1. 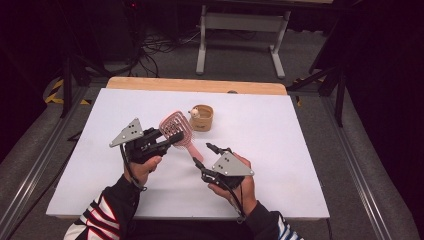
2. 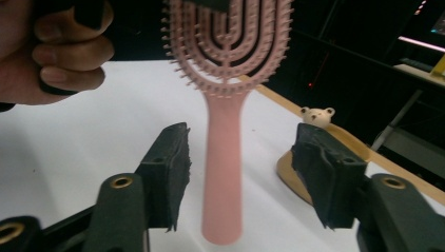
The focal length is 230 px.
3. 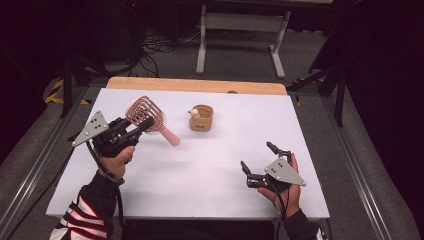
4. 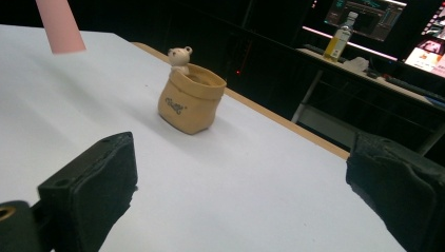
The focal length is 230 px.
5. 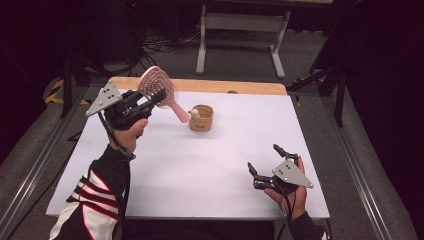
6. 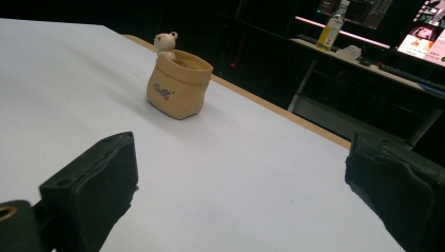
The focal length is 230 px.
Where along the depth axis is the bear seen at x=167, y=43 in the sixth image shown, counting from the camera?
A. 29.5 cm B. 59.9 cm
A. 29.5 cm
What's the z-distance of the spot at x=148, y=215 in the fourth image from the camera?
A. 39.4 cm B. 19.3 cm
B. 19.3 cm
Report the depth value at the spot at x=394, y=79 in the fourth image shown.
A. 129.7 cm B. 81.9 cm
A. 129.7 cm
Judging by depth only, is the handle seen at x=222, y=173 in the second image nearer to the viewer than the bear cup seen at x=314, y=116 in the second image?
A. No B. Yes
B. Yes
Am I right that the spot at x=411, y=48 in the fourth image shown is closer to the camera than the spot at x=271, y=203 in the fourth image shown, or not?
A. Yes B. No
B. No
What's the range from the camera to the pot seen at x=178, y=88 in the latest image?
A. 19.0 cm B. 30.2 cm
B. 30.2 cm
